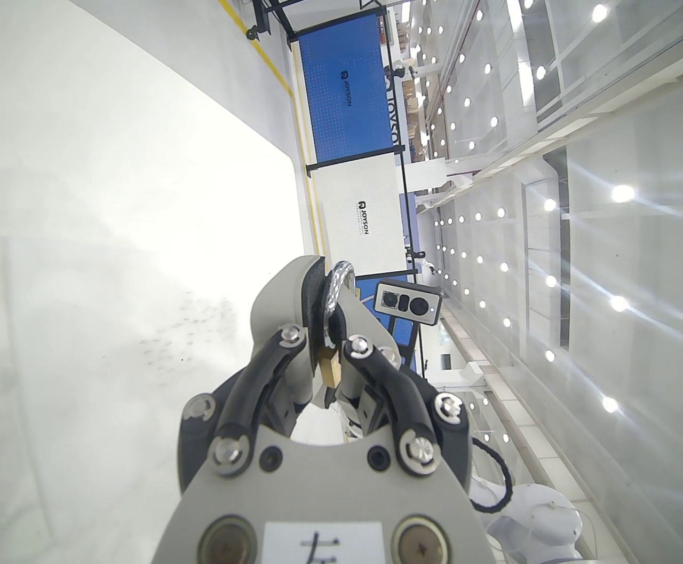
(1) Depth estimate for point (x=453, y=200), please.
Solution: Estimated at 743.2 centimeters.
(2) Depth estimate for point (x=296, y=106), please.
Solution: Estimated at 296.3 centimeters.
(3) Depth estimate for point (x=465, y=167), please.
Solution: Estimated at 584.5 centimeters.
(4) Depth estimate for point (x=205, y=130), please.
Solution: Estimated at 32.6 centimeters.
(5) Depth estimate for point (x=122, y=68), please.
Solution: Estimated at 21.2 centimeters.
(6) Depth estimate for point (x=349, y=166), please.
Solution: Estimated at 313.3 centimeters.
